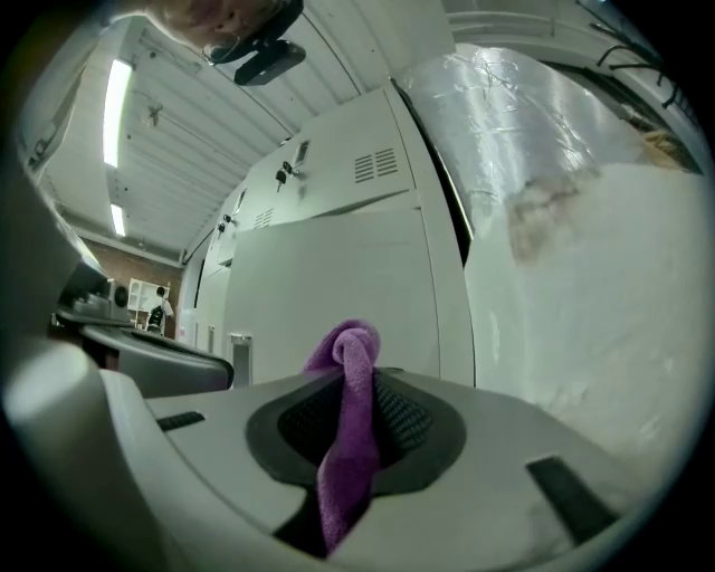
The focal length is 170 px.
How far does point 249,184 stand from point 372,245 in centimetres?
56.6

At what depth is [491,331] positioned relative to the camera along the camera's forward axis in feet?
0.401

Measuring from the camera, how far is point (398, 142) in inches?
8.70

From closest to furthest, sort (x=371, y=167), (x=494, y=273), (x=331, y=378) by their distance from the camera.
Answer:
1. (x=331, y=378)
2. (x=494, y=273)
3. (x=371, y=167)

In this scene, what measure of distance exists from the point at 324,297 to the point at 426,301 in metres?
0.103

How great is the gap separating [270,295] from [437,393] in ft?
0.612

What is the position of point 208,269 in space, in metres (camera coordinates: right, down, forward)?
(-0.598, -0.059, 0.546)

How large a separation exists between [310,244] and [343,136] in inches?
10.71

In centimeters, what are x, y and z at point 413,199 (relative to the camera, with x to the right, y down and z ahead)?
(6.9, -10.5, 19.0)

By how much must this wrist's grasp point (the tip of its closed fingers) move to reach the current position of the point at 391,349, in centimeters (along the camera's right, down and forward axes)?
(3.9, 0.8, 4.7)

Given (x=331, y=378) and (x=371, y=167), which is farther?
(x=371, y=167)

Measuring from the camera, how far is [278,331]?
0.173 meters

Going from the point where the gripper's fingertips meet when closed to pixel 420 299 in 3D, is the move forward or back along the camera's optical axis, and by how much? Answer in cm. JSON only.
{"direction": "forward", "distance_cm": 5.4}

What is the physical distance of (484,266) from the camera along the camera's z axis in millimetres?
135

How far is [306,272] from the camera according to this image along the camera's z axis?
0.607 ft

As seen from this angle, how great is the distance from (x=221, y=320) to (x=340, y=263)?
377 mm

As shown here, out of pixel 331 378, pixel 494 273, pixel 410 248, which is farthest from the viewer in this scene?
pixel 410 248

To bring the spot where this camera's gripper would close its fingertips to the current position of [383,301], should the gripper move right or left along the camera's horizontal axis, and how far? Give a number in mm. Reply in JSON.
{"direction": "right", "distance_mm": 33}

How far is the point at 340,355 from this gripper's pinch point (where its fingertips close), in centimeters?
0.9

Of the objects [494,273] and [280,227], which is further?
[280,227]

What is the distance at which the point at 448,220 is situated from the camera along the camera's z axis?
0.541 ft

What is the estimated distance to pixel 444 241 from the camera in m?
0.163

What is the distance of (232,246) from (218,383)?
0.446 meters

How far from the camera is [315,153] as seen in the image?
0.303 metres

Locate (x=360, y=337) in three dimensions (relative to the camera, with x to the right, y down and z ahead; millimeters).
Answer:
(2, 37, 113)

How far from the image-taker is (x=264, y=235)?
8.23 inches

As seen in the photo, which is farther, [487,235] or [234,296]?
[234,296]
